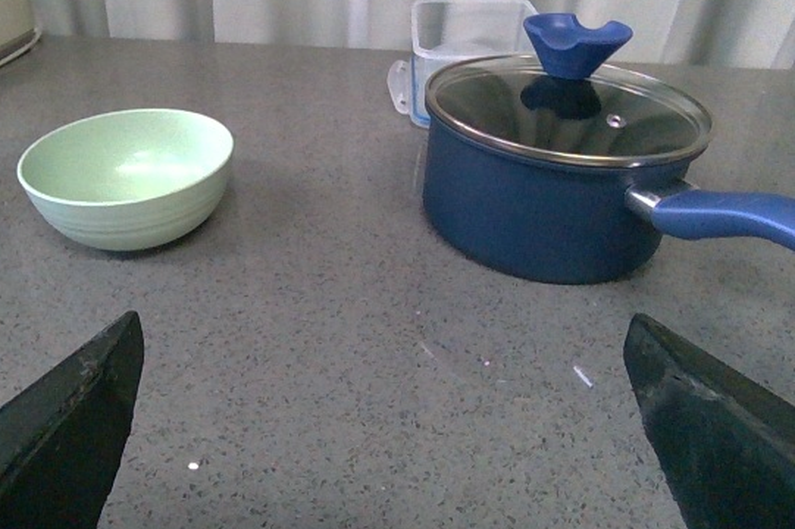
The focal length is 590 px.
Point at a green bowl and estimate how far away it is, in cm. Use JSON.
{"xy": [124, 181], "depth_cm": 43.7}
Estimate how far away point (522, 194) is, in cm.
32.9
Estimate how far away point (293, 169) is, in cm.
48.3
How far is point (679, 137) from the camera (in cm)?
32.6
